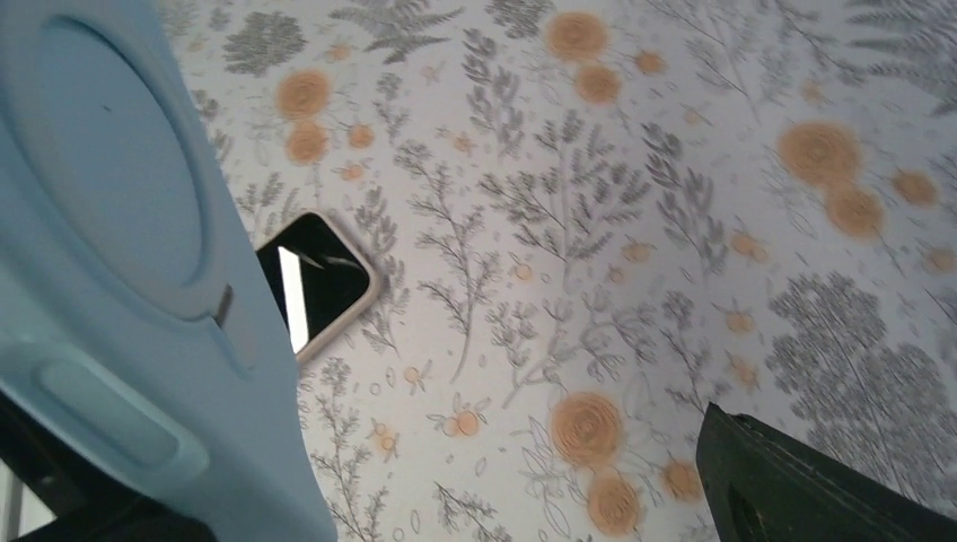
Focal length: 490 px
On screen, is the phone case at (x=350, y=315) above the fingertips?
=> Yes.
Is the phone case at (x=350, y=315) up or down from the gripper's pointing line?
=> down
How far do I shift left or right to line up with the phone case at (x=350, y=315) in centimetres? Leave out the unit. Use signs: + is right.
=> -8.4
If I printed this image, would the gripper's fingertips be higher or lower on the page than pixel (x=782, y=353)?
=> Lower.
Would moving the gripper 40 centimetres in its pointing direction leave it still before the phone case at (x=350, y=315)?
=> No.
